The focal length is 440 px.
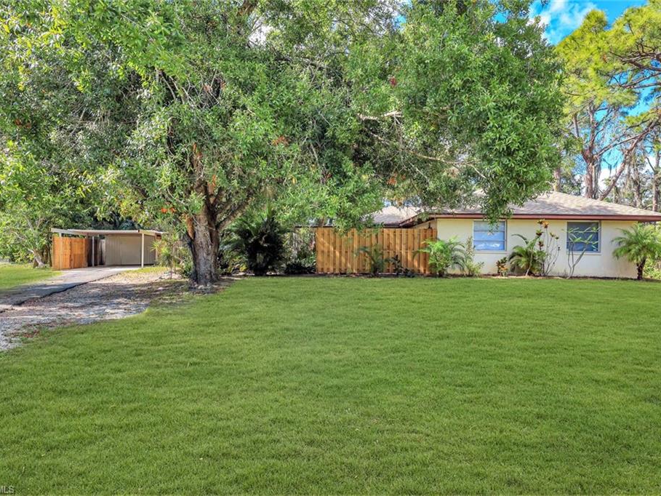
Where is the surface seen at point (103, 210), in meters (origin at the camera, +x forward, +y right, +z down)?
(6.92, -3.52, -0.58)

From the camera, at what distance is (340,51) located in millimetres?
8116

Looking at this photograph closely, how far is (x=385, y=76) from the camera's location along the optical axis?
312 inches

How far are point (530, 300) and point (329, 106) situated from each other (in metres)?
6.26

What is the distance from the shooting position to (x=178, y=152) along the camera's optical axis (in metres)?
6.38

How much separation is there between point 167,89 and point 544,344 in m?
6.97

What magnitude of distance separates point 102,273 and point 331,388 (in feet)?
56.9

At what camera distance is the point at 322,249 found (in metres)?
15.7

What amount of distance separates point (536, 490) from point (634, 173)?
3643 centimetres

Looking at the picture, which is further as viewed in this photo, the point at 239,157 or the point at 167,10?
the point at 239,157

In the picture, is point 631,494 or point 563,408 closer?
point 631,494

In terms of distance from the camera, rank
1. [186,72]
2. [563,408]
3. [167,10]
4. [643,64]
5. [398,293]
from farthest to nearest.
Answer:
[643,64] → [398,293] → [186,72] → [167,10] → [563,408]

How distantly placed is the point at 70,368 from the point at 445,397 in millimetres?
4148

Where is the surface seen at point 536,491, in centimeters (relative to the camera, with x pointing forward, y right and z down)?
(273, 128, 151)

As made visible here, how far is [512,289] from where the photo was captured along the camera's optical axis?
11.2 meters

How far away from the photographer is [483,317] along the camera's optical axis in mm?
8020

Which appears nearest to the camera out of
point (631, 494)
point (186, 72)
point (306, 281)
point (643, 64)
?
point (631, 494)

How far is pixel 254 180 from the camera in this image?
25.1ft

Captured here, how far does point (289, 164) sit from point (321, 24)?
10.4ft

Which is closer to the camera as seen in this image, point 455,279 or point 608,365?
point 608,365

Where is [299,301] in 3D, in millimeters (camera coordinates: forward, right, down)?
(9751, -670, 1177)

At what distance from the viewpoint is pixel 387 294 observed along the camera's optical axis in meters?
10.7

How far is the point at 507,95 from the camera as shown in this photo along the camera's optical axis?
19.0ft
